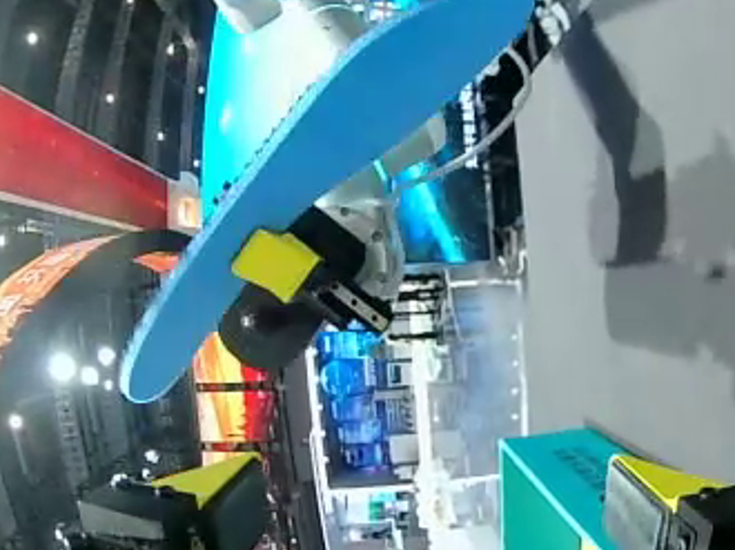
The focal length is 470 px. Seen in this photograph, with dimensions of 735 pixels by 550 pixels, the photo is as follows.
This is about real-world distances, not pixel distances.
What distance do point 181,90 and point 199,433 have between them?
521.1 centimetres

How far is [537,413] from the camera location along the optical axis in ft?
2.813

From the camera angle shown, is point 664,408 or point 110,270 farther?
point 110,270

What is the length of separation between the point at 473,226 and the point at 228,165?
6.276ft

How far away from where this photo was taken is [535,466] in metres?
0.508

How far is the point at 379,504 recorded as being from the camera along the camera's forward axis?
6.111 metres

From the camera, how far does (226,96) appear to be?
2.264 meters

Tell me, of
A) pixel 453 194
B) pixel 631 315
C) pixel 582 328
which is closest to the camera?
pixel 631 315

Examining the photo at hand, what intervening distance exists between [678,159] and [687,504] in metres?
0.443

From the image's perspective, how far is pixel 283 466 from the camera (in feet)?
20.544

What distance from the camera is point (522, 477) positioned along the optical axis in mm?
620

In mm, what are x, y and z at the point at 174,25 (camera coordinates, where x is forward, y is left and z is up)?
(6178, 3158, 3817)

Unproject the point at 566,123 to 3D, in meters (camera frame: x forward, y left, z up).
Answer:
(0.660, -0.301, 0.241)

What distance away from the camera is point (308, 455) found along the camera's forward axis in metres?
6.295

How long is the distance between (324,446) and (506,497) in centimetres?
611.3

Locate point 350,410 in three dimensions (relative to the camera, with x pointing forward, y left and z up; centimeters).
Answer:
(639.9, 26.9, -187.7)

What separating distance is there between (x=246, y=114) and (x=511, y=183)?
2.079 m

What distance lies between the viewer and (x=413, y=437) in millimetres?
6285

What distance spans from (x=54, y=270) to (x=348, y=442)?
4.423m

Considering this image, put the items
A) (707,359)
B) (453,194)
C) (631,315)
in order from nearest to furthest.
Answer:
(707,359)
(631,315)
(453,194)

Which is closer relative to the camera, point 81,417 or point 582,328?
point 582,328

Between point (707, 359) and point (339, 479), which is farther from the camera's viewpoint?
point (339, 479)

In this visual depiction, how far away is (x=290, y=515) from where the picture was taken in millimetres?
6108
